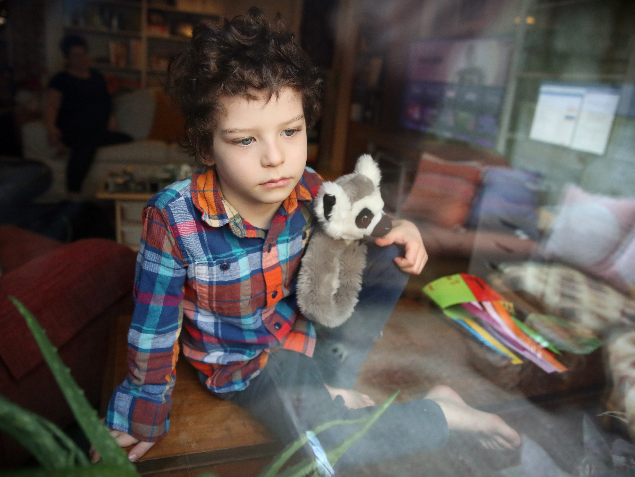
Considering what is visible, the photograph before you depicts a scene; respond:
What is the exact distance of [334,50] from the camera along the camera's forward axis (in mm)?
1762

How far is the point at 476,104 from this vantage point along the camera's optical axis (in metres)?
2.26

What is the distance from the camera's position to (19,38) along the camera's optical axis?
79.5 inches

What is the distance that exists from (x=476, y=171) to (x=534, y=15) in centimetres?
121

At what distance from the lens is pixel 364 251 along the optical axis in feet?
1.97

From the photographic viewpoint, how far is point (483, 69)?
87.6 inches

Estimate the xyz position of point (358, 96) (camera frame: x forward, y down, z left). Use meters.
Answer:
(1.93, -0.65, -0.19)

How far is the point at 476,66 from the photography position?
87.7 inches

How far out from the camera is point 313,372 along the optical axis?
0.61 meters

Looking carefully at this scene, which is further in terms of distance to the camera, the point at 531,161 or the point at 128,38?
the point at 128,38

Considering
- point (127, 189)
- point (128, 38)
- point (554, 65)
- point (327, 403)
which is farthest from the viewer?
point (128, 38)

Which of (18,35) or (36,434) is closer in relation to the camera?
(36,434)

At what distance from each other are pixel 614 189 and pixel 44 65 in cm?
267

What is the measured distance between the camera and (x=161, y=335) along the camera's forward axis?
53 cm

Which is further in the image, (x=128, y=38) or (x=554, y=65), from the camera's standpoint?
(x=128, y=38)

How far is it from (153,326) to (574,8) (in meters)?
2.32

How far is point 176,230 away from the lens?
1.72 ft

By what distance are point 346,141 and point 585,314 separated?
705 mm

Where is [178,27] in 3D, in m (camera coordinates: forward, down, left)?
(3.05, -1.51, 1.00)

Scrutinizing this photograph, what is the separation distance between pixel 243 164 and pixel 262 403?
0.32m

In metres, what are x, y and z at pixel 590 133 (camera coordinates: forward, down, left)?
(1.86, -0.46, -1.19)

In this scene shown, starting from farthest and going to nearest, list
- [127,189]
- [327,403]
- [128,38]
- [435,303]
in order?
[128,38], [127,189], [435,303], [327,403]

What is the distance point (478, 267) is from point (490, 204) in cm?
33
